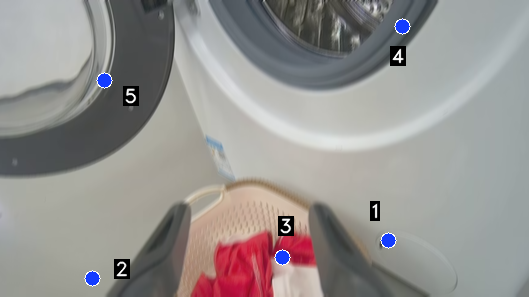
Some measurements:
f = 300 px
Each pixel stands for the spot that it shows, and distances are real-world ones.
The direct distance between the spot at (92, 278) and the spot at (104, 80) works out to four hundred forty-one millimetres.
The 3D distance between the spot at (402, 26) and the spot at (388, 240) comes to two hundred eighty-six millimetres.
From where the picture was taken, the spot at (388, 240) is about four hundred thirty-two millimetres away.
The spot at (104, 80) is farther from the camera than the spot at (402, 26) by one hundred seventy-nine millimetres.
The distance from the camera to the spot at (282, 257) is four hundred sixty-seven millimetres.
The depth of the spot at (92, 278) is six hundred four millimetres.
